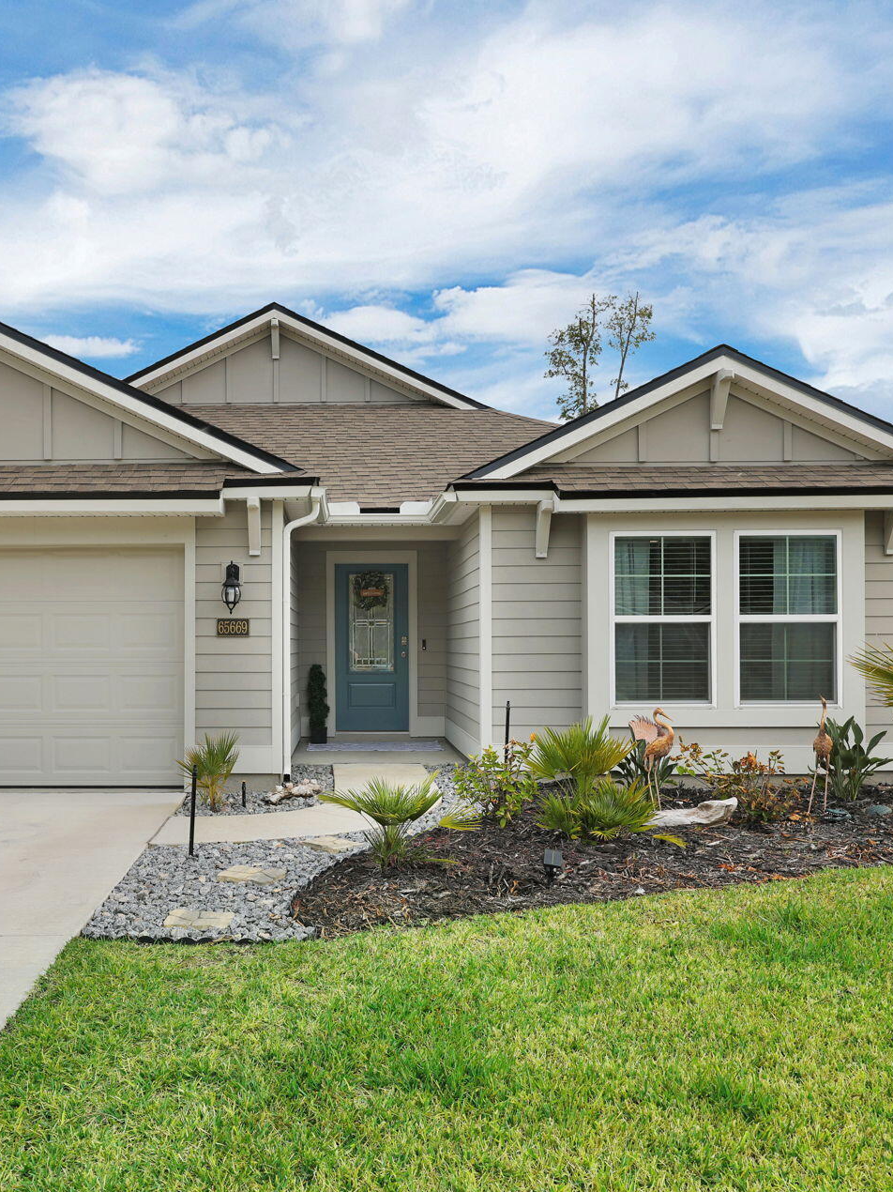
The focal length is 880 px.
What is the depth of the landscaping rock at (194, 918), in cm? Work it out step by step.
Edges: (164, 917), (233, 920)
True size ≈ 35.7 cm
Size in pixels = √((233 − 164)² + (920 − 917)²) = 69 px
Distance from the camera = focal length × true size / size in pixels = 880 × 35.7 / 69 = 455.3 cm
